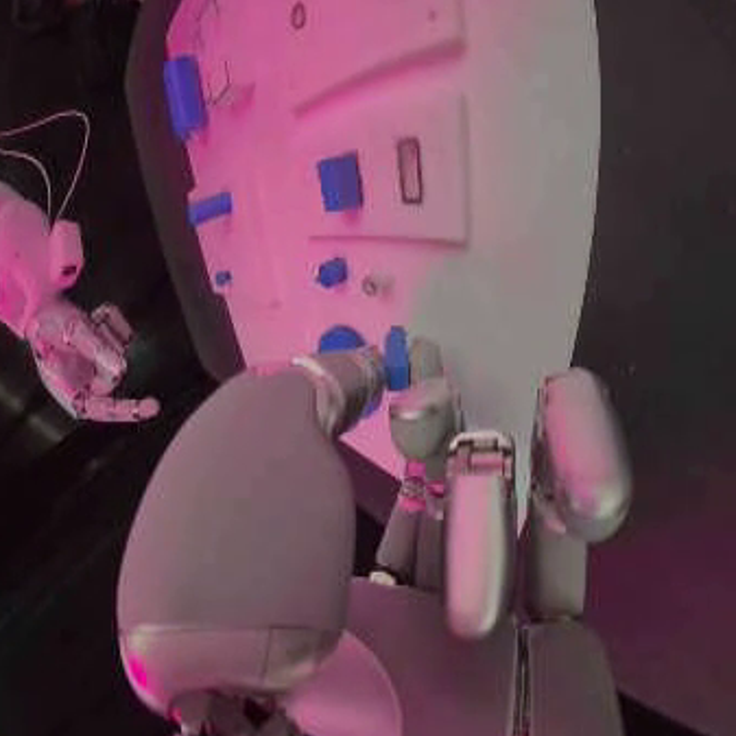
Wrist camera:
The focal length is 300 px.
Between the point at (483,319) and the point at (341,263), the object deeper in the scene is the point at (341,263).
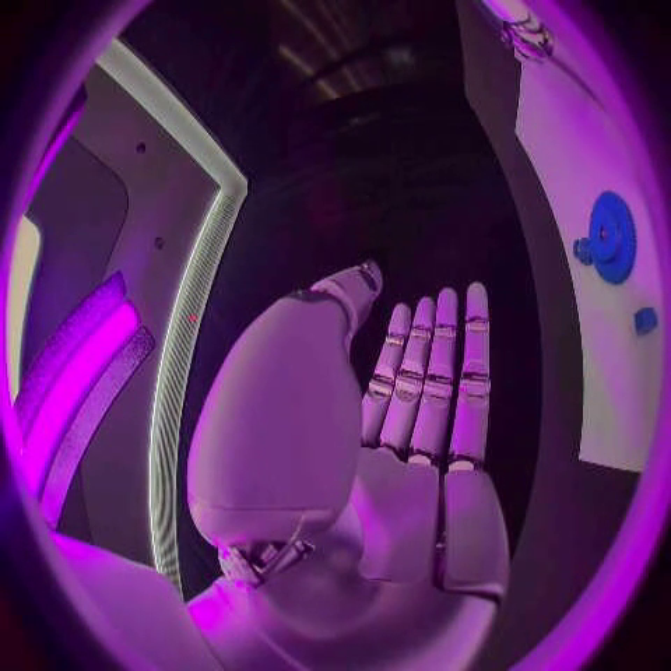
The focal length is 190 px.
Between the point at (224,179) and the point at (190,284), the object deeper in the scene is the point at (224,179).
